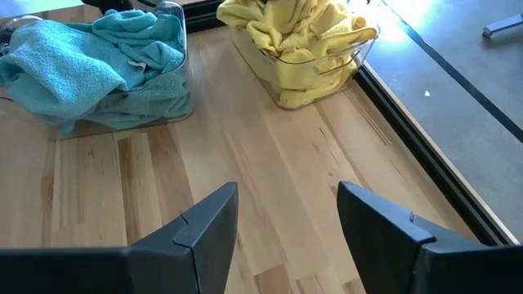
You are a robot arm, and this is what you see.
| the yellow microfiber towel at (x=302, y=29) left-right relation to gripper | right |
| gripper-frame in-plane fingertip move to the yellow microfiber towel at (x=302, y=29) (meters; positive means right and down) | 0.038, -0.080 |
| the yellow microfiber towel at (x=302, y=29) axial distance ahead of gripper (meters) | 0.305 |
